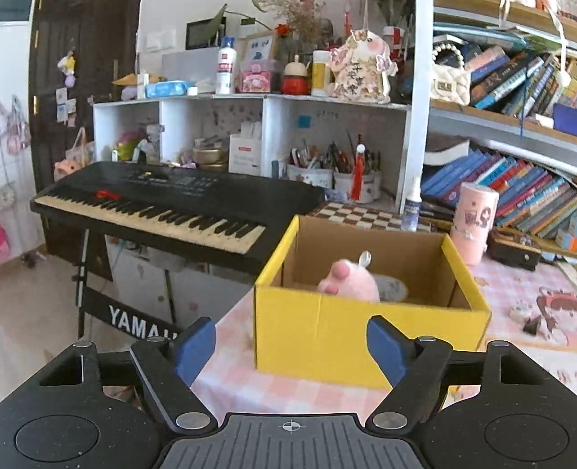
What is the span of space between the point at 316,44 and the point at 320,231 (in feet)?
1.996

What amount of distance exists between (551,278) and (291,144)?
32.97 inches

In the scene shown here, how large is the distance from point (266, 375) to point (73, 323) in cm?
149.6

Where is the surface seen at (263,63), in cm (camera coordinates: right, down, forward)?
(-7.1, -47.3, 84.1)

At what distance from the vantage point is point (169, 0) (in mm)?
1079

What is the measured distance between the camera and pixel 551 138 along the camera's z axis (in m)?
0.638

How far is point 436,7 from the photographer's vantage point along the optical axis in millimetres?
641

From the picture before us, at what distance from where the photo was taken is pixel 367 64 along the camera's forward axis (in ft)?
2.176

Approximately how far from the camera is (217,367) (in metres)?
0.352

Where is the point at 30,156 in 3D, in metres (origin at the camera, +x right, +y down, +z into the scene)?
(-1.752, -0.540, 1.736)

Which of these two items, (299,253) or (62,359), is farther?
(299,253)

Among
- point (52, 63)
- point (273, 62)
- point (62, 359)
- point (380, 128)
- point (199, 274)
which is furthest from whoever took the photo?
point (52, 63)

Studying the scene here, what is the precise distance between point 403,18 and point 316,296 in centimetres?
75.8

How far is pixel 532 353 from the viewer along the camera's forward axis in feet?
1.188

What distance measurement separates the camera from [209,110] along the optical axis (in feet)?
3.861

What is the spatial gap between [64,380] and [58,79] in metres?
2.117

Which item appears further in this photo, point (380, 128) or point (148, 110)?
point (148, 110)

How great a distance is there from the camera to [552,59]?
0.534 metres

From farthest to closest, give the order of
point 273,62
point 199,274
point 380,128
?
point 199,274 → point 380,128 → point 273,62

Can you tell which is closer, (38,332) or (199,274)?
(199,274)

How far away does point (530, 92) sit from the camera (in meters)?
0.612

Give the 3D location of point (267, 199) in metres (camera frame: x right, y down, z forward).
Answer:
(-0.049, -0.083, 0.793)

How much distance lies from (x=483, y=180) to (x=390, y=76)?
342mm
